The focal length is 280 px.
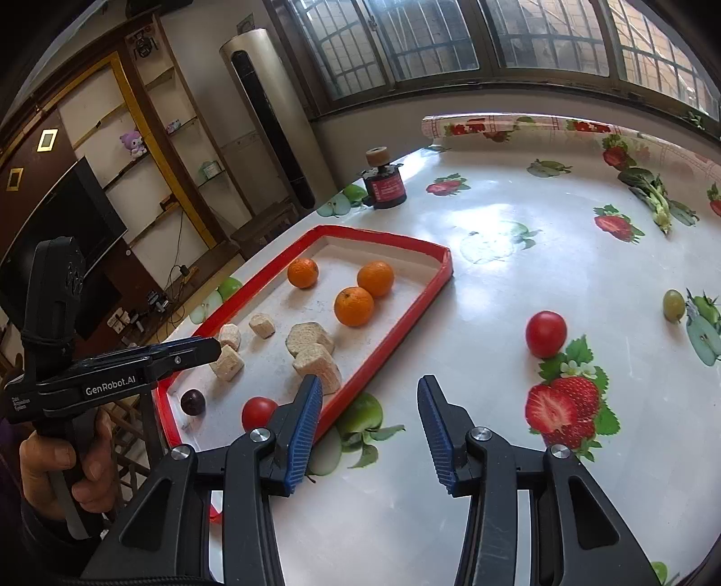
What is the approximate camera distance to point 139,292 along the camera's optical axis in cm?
153.6

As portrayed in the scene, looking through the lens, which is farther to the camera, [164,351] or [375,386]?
[375,386]

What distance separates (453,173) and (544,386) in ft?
1.340

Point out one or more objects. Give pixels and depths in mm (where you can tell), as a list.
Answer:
- dark plum (193, 402): 219 mm
- red tomato (258, 411): 184 mm
- red-rimmed tray (383, 347): 195 mm
- table (473, 253): 273 mm
- green fruit (674, 305)

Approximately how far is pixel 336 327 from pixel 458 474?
0.667 feet

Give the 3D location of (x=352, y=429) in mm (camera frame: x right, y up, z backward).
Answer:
(-11, -85, -186)

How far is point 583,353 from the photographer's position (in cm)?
15.9

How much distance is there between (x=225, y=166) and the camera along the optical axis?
160.2 cm

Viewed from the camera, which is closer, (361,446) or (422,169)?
(361,446)

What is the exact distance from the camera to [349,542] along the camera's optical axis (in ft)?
0.420

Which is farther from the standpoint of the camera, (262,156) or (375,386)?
(262,156)

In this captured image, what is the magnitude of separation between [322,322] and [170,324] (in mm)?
1666

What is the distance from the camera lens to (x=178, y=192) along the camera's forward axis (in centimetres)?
149.3

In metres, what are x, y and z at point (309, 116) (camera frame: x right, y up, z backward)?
(-0.440, 1.479, -1.702)

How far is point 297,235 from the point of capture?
0.400 m

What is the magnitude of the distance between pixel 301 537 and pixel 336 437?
8.1 cm

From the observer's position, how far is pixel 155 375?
11.9 cm

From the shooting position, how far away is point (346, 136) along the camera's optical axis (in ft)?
5.565
